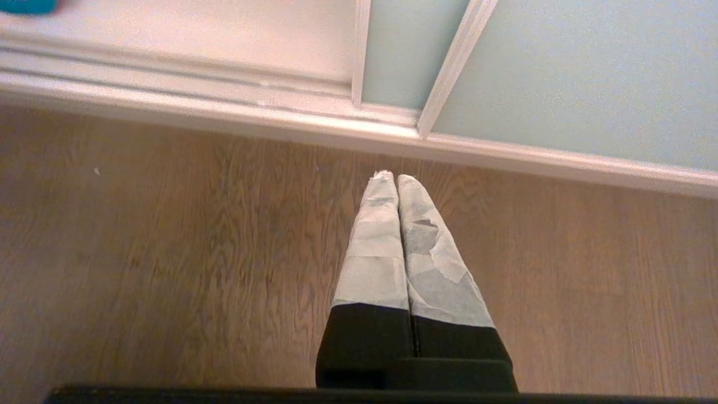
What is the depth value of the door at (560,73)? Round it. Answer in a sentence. Its depth is about 44cm.
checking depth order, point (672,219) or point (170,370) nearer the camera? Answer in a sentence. Point (170,370) is closest.
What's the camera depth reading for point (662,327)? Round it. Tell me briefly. Estimated at 65cm.
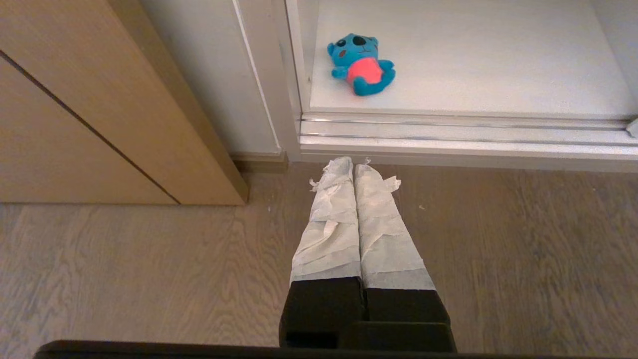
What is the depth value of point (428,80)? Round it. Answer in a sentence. Its depth is about 77cm.
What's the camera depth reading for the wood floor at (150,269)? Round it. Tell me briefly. Estimated at 69cm.
